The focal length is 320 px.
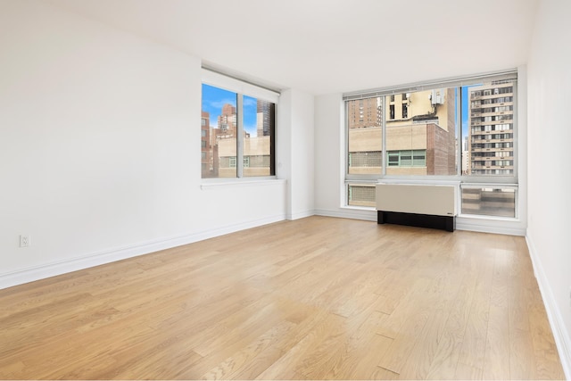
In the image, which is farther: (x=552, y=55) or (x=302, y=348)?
(x=552, y=55)

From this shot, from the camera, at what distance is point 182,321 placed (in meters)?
2.00

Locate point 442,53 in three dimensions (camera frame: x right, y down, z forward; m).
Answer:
(1.94, -1.70, 3.99)

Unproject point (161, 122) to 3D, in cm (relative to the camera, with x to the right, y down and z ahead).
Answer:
(-146, -80, 379)

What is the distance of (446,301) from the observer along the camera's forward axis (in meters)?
2.28

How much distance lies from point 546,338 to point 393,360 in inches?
36.2

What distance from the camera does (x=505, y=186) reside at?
479 centimetres

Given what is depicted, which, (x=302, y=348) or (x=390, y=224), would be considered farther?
(x=390, y=224)

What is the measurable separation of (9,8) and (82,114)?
3.06 feet

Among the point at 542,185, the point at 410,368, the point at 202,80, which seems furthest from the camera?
the point at 202,80

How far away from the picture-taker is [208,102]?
4664 mm

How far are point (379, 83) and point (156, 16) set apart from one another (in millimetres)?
3664

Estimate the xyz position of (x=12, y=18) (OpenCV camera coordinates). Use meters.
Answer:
(-2.23, -1.40, 2.62)

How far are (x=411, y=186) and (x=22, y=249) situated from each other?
16.0 feet

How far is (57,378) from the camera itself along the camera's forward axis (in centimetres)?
145

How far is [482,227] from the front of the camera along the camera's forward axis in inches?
190

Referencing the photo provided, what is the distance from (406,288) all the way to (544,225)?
1.20 m

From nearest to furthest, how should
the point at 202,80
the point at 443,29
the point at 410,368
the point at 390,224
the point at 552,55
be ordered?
the point at 410,368
the point at 552,55
the point at 443,29
the point at 202,80
the point at 390,224

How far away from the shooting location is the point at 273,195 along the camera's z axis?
18.8ft

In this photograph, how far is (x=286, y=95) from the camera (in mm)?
5852

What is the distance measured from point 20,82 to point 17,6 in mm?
618

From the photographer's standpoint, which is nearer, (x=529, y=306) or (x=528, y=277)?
(x=529, y=306)

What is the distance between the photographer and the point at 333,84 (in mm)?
5547
